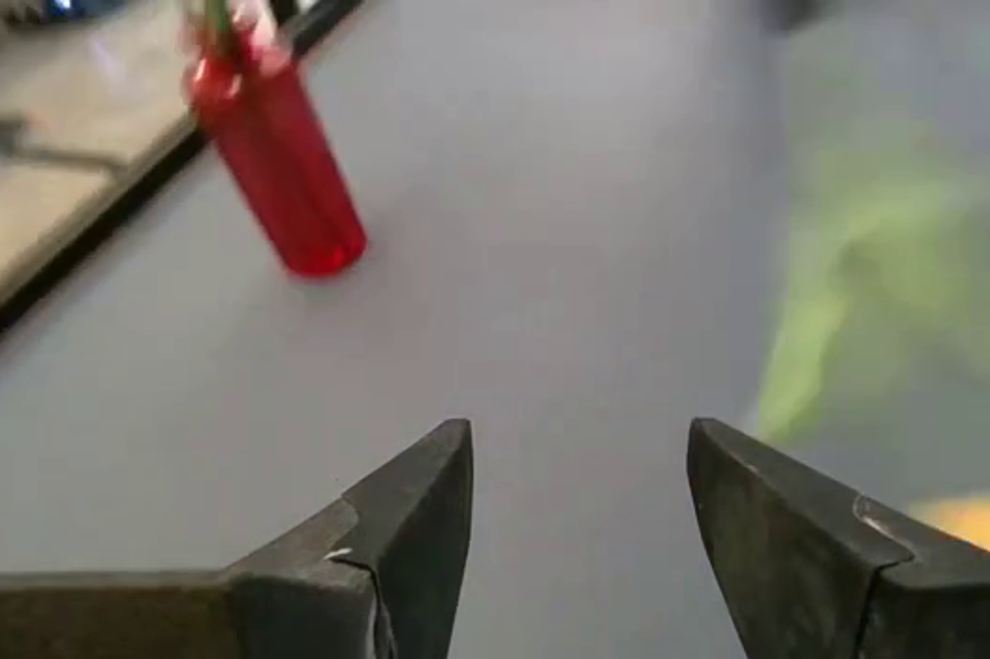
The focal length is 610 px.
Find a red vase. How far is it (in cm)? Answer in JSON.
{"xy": [245, 91], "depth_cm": 27.0}
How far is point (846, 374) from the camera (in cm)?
27.4
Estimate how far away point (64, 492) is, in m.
0.276
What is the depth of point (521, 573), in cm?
23.4
